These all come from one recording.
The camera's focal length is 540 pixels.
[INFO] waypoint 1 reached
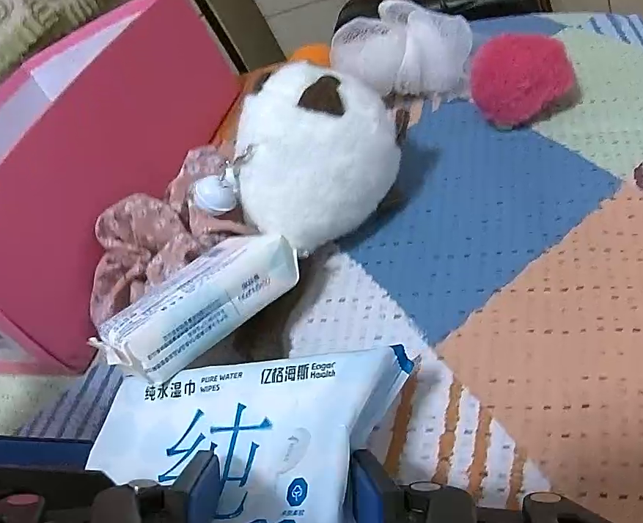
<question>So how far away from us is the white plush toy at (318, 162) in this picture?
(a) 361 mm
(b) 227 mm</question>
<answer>b</answer>
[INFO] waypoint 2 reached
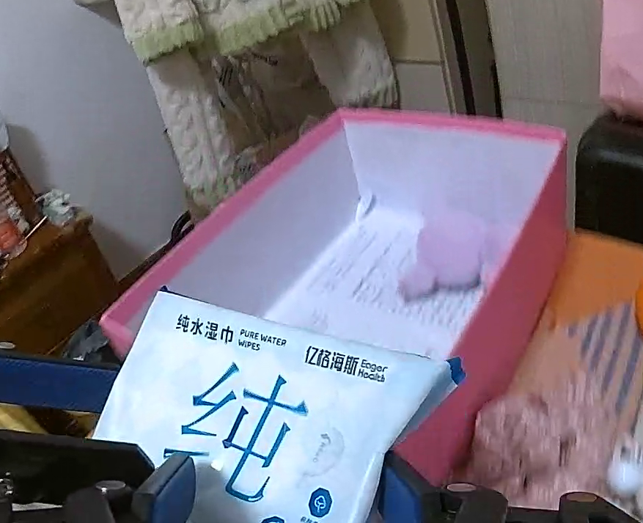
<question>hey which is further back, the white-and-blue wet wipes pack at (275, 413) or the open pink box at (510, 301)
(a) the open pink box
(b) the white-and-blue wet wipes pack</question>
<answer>a</answer>
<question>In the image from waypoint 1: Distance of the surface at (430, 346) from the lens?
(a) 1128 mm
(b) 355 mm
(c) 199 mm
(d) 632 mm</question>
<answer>c</answer>
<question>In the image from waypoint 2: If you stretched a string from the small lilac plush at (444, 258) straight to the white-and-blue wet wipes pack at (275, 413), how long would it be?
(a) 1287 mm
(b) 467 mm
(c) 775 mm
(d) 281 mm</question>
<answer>d</answer>
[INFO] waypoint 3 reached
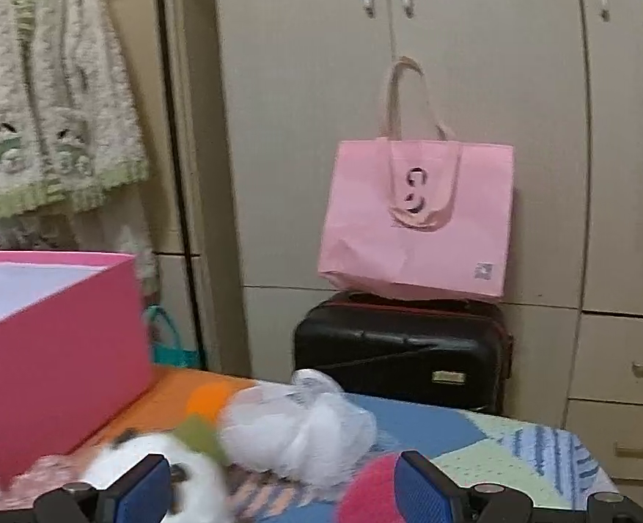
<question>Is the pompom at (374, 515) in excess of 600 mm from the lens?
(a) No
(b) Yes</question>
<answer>a</answer>
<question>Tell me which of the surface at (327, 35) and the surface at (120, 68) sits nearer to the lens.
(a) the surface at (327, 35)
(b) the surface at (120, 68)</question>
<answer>a</answer>
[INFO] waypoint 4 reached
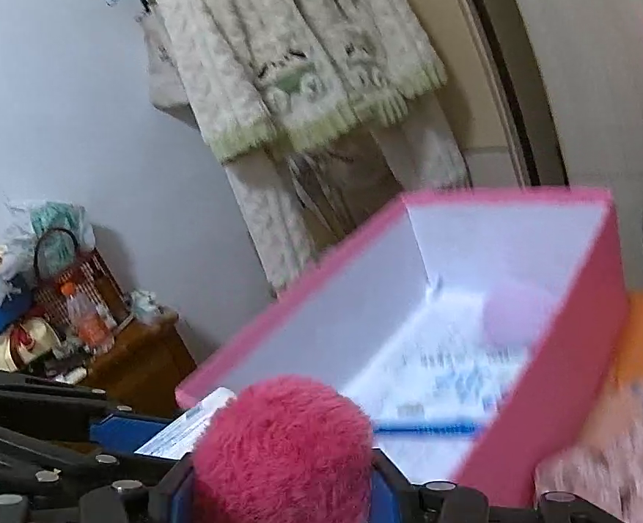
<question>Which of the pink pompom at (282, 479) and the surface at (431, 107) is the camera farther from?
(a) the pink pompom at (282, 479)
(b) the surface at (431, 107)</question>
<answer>b</answer>
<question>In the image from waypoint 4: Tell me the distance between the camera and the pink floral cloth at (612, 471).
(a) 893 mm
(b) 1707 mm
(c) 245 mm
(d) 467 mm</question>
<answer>c</answer>
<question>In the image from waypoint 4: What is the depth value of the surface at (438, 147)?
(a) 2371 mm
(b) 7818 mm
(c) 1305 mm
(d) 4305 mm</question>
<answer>c</answer>
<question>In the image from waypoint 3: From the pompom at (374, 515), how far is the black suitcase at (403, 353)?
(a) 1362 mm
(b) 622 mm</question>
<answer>b</answer>
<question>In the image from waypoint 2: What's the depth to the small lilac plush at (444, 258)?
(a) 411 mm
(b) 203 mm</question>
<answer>a</answer>
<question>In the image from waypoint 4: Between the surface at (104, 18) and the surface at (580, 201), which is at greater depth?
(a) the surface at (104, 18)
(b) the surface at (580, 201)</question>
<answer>a</answer>
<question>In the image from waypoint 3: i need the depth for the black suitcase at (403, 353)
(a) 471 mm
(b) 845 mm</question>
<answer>b</answer>
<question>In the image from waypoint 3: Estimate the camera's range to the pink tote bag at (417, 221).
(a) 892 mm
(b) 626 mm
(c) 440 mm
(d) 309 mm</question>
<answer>a</answer>
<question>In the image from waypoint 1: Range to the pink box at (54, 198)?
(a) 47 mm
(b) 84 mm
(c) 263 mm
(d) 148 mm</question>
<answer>c</answer>
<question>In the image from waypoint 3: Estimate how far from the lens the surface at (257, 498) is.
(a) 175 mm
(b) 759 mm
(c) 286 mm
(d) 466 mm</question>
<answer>c</answer>
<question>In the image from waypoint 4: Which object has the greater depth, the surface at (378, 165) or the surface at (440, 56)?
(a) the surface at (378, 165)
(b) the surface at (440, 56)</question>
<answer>a</answer>
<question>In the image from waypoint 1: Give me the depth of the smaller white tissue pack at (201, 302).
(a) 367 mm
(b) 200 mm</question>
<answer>b</answer>
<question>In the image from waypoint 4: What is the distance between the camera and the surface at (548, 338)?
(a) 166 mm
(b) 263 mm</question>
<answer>b</answer>
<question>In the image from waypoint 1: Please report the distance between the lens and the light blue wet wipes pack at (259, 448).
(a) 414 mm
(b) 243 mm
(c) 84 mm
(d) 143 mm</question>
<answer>d</answer>
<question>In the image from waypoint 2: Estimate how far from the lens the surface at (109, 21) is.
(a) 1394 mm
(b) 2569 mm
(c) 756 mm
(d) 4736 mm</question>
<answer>a</answer>
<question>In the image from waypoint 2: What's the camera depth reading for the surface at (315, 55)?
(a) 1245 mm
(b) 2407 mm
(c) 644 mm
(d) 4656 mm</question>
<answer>a</answer>
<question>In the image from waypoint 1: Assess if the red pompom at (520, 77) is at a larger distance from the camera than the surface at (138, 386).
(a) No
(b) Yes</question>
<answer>b</answer>
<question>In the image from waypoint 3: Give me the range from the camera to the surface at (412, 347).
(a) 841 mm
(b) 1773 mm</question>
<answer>a</answer>
